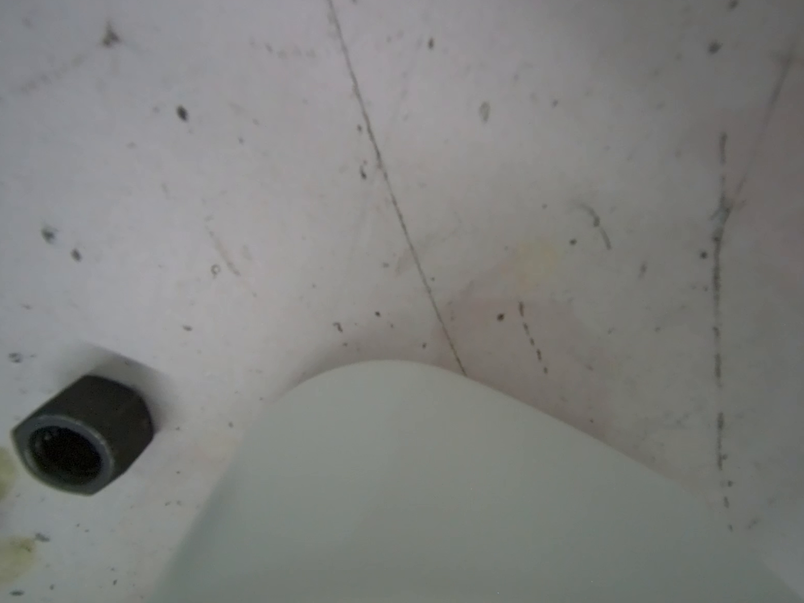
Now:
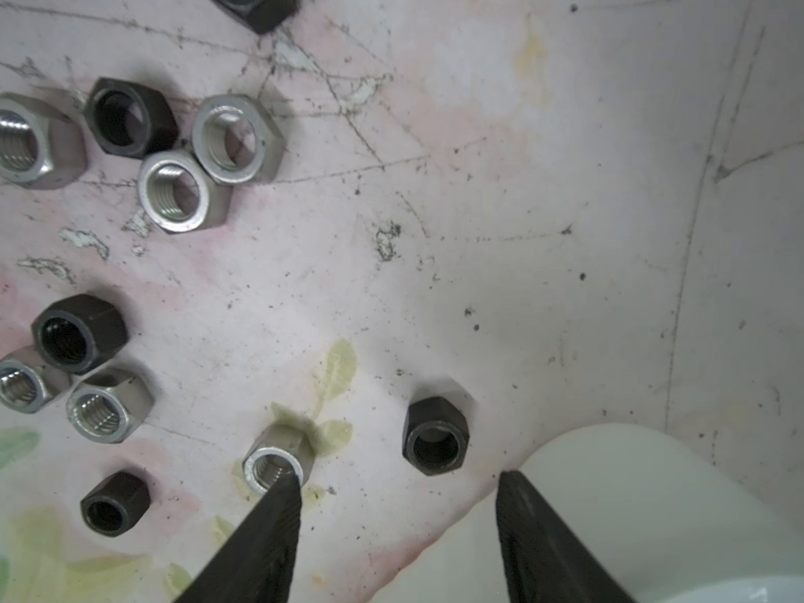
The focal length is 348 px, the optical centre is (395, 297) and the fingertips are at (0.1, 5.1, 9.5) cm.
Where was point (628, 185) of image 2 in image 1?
out of view
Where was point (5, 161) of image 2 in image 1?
out of view
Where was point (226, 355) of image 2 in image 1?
out of view
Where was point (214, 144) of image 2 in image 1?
out of view
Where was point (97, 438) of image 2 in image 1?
out of view
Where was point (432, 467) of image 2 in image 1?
[82, 483]
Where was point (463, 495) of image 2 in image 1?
[205, 497]
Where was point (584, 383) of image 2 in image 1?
[282, 291]
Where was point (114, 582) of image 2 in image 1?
out of view
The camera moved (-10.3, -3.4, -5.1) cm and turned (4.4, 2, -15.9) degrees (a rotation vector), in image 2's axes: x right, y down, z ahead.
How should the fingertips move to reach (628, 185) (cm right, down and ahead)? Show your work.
Same point in image 1: out of view, so can't triangulate
Estimated depth ~ 11.6 cm
Right of the camera ~ 7.8 cm
Down from the camera ~ -3.5 cm
From the fingertips = (right, down, depth) - fingertips = (7.8, -3.5, 11.6) - (0.1, 5.1, 9.5) = (7.7, -8.6, 2.1) cm
If I closed now, would that point be between the fingertips? no
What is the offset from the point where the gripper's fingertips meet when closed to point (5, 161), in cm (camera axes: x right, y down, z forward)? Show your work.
Same point in image 1: out of view, so can't triangulate
Estimated depth ~ 11.0 cm
Right of the camera ~ -12.4 cm
Down from the camera ~ -4.0 cm
From the fingertips = (right, down, depth) - fingertips = (-12.4, -4.0, 11.0) - (0.1, 5.1, 9.5) = (-12.5, -9.1, 1.5) cm
If I closed now, would that point be between the fingertips? no
